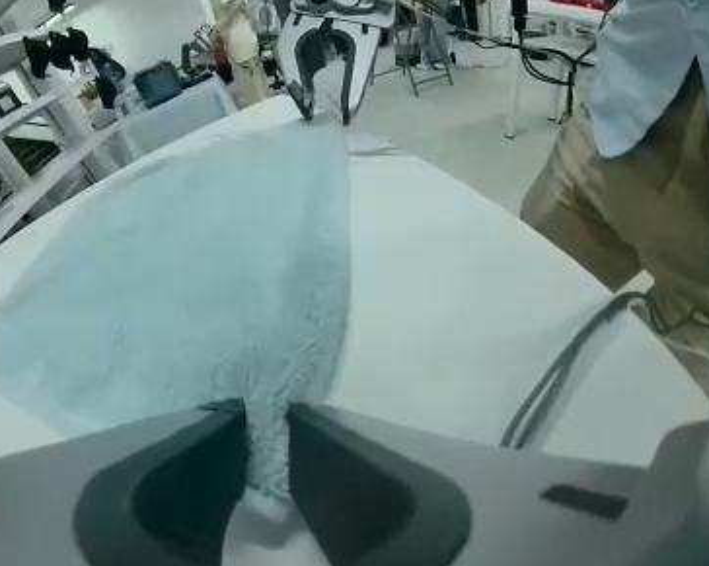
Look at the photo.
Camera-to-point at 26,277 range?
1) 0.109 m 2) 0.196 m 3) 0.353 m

2

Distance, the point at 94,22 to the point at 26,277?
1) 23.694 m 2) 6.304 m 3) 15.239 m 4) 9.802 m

2

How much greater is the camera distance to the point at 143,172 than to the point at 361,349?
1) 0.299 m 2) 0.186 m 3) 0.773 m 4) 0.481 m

2

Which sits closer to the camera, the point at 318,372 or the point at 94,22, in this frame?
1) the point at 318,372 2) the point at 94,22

1

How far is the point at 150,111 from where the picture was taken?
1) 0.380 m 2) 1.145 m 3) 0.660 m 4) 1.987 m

2

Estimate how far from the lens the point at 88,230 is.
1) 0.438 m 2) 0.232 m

2

